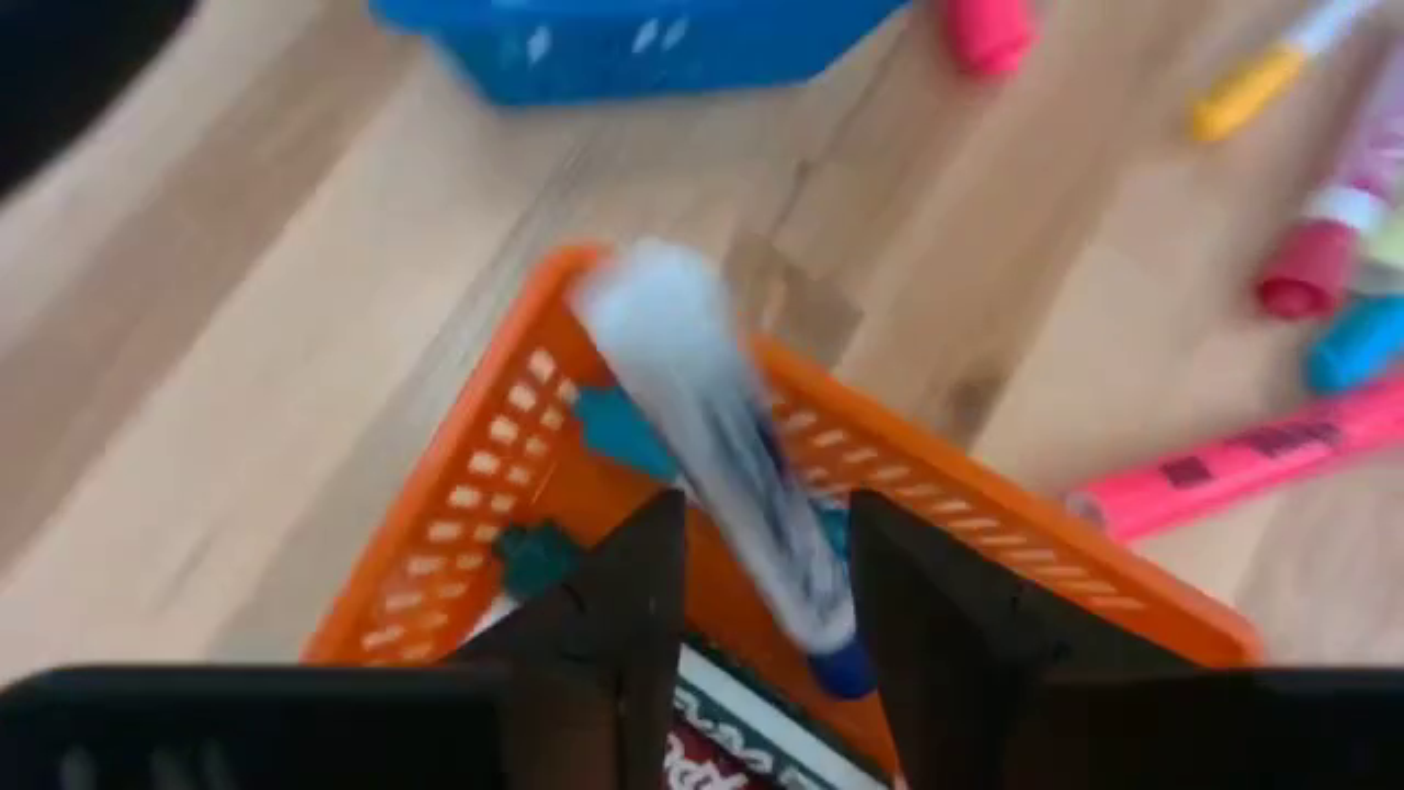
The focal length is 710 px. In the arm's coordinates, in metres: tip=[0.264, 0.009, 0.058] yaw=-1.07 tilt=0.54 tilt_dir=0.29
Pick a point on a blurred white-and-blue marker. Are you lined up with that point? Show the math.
Blurred white-and-blue marker: pixel (725, 448)
Spot straight below the gripper: (768, 526)
Offset right in the image ≈ -0.008 m
Offset up in the image ≈ 0.011 m
Image right, in the arm's axes = (cos(yaw), sin(yaw)) = (cos(-1.07), sin(-1.07)) = (0.480, -0.877)
Image up, in the arm's axes = (-sin(yaw), cos(yaw)) = (0.877, 0.480)
Move = offset right * image right + offset up * image up = -0.008 * (0.480, -0.877) + 0.011 * (0.877, 0.480) = (0.006, 0.012) m
New position = tip + move = (0.264, 0.009) + (0.006, 0.012) = (0.270, 0.021) m
Length of the move = sqrt(0.006^2 + 0.012^2) = 0.013 m
Lined up (within 0.02 m)? 0.013 < 0.02, so yes
